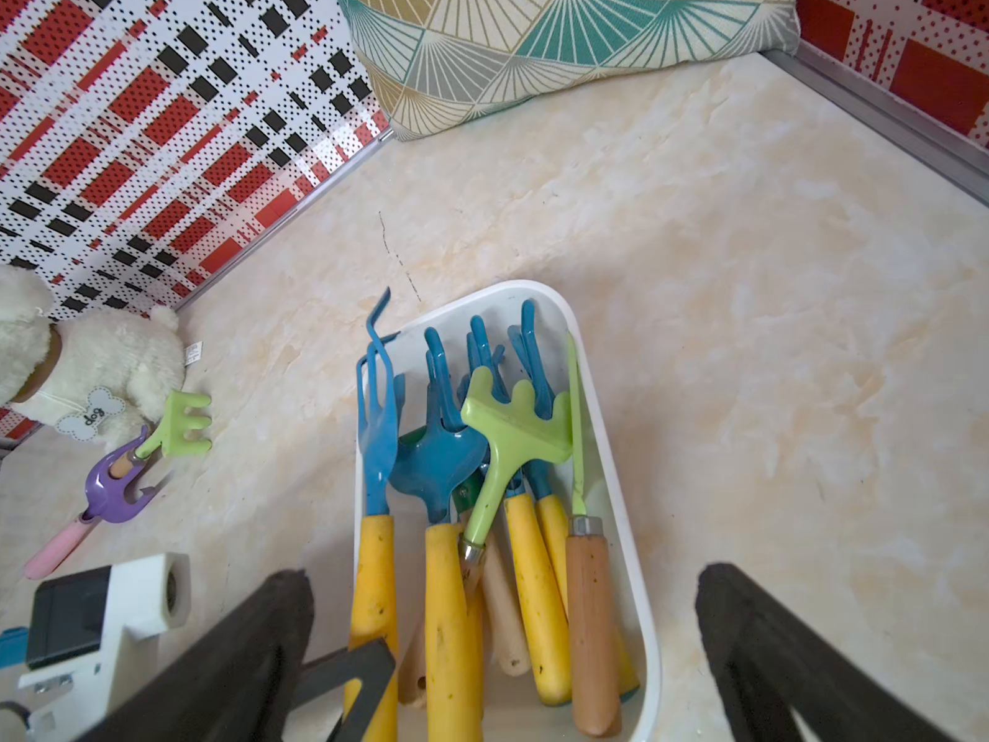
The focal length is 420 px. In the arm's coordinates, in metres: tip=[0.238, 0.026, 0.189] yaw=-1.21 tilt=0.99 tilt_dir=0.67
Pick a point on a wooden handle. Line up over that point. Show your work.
Wooden handle: at (592, 613)
Going straight down, the gripper lands at: (619, 593)
Offset right in the picture ≈ -0.014 m
Offset up in the picture ≈ -0.008 m
Picture right, in the arm's axes = (cos(yaw), sin(yaw)) = (cos(-1.21), sin(-1.21)) = (0.353, -0.936)
Picture up, in the arm's axes = (-sin(yaw), cos(yaw)) = (0.936, 0.353)
Move = offset right * picture right + offset up * picture up = -0.014 * (0.353, -0.936) + (-0.008) * (0.936, 0.353) = (-0.012, 0.010) m
Goal = tip + move = (0.238, 0.026) + (-0.012, 0.010) = (0.226, 0.036) m
Length of the move = sqrt((-0.012)^2 + 0.010^2) = 0.016 m
Already lined up (within 0.02 m)? 0.016 < 0.02, so yes
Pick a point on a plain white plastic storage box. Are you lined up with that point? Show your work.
Plain white plastic storage box: at (514, 717)
Going straight down, the gripper lands at: (619, 593)
Offset right in the picture ≈ -0.069 m
Offset up in the picture ≈ -0.057 m
Picture right, in the arm's axes = (cos(yaw), sin(yaw)) = (cos(-1.21), sin(-1.21)) = (0.353, -0.936)
Picture up, in the arm's axes = (-sin(yaw), cos(yaw)) = (0.936, 0.353)
Move = offset right * picture right + offset up * picture up = -0.069 * (0.353, -0.936) + (-0.057) * (0.936, 0.353) = (-0.078, 0.044) m
Goal = tip + move = (0.238, 0.026) + (-0.078, 0.044) = (0.160, 0.070) m
Length of the move = sqrt((-0.078)^2 + 0.044^2) = 0.090 m
Lined up (within 0.02 m)? 0.090 >= 0.02, so no
